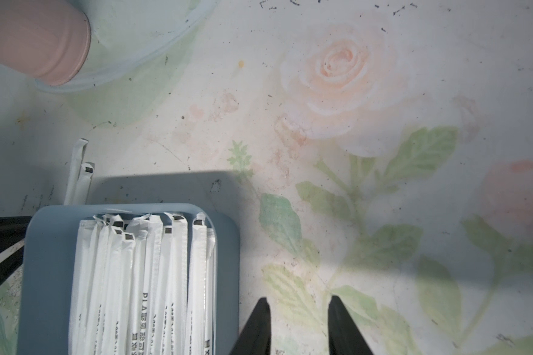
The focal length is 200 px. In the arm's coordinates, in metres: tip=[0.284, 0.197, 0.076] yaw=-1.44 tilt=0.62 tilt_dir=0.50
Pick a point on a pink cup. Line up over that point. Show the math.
Pink cup: at (49, 31)
Going straight down, the gripper lands at: (315, 267)
Gap right in the image ≈ -0.266 m
Gap up in the image ≈ 0.208 m
Image right, in the arm's axes = (cos(yaw), sin(yaw)) = (cos(-1.44), sin(-1.44)) = (0.130, -0.991)
Image up, in the arm's axes = (-sin(yaw), cos(yaw)) = (0.991, 0.130)
Move = gap right * image right + gap up * image up = -0.266 * (0.130, -0.991) + 0.208 * (0.991, 0.130) = (0.172, 0.291) m
New position = tip + move = (0.284, 0.197) + (0.172, 0.291) = (0.456, 0.488) m
Length of the move = sqrt(0.172^2 + 0.291^2) = 0.338 m
Lined up before the move (within 0.02 m)? 0.338 >= 0.02, so no
